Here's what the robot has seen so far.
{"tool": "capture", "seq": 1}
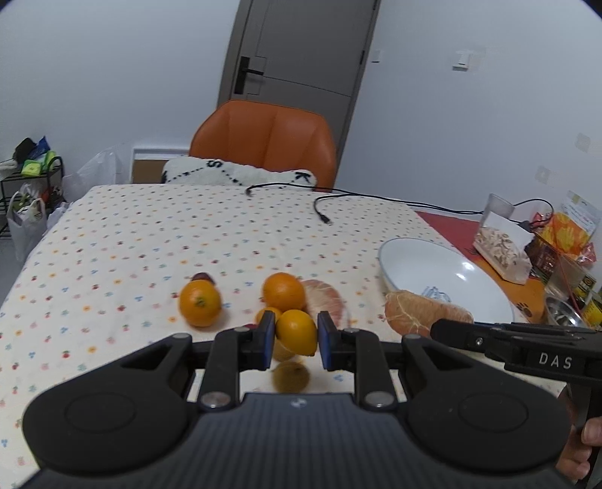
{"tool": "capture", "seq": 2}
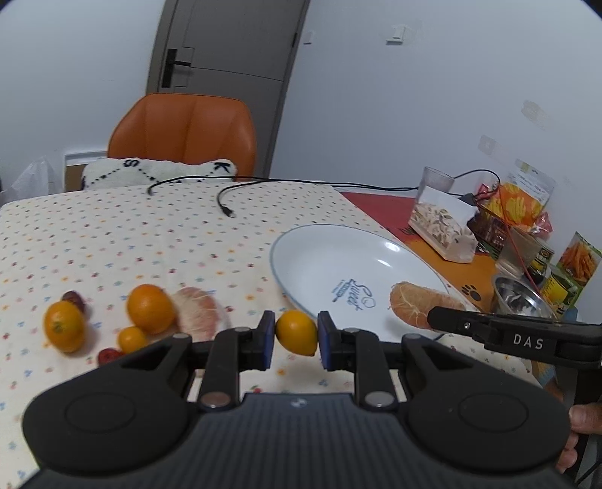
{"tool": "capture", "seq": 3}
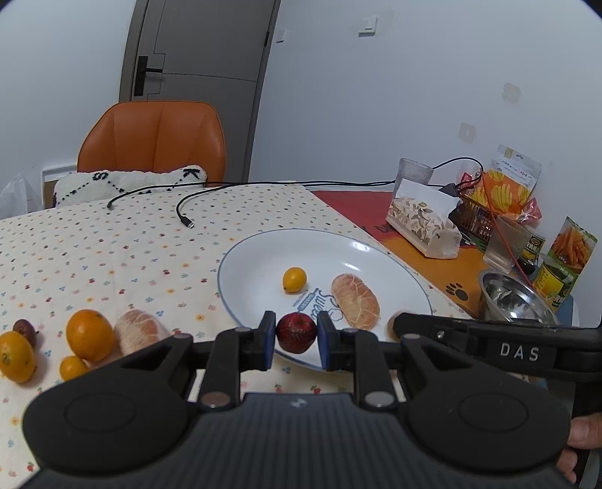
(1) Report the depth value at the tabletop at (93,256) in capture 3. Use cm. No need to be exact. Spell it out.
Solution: twenty-seven centimetres
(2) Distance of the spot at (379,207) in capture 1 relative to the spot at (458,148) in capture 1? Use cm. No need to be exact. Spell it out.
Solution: seventy-one centimetres
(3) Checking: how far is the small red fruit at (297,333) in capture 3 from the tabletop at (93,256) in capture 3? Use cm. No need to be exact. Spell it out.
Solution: twenty-eight centimetres
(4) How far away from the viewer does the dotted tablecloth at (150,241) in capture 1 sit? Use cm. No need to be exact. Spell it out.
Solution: thirty-two centimetres
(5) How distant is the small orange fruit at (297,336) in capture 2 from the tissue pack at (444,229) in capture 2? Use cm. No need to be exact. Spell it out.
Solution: forty-three centimetres
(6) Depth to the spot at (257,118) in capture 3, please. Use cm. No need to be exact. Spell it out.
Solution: one hundred sixty-nine centimetres
